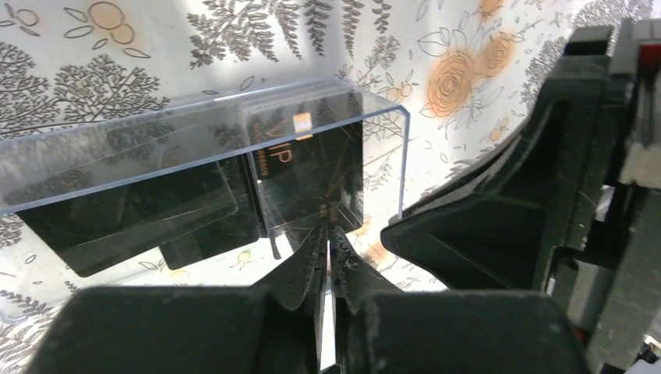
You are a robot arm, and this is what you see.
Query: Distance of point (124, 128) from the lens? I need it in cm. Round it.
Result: 15 cm
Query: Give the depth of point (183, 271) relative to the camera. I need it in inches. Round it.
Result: 8 in
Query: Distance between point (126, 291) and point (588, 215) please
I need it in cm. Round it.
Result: 10 cm
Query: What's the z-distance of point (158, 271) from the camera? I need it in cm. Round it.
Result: 19 cm
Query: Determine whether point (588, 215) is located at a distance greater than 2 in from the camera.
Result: yes
